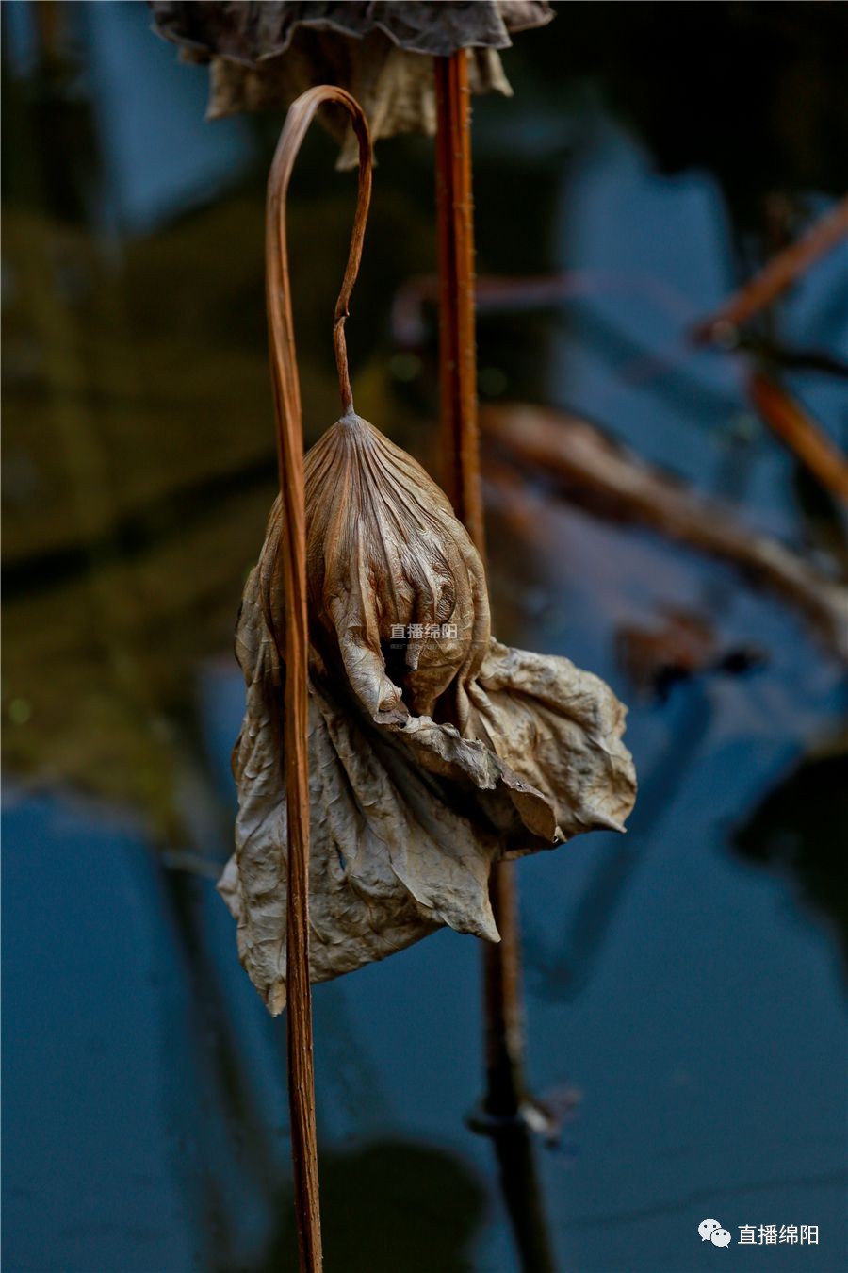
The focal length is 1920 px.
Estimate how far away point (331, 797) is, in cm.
64.8
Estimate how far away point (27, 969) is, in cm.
101.9
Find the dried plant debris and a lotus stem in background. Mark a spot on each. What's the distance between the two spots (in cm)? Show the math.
Dried plant debris: at (402, 727), depth ≈ 62.8 cm
Lotus stem in background: at (472, 516), depth ≈ 79.4 cm
Gap across the image ≈ 8.4 cm
Depth gap = 79.4 − 62.8 = 16.6 cm
Total distance = √(gap across the image² + depth gap²) = √(8.4² + 16.6²) = 18.6 cm
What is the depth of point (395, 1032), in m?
0.98
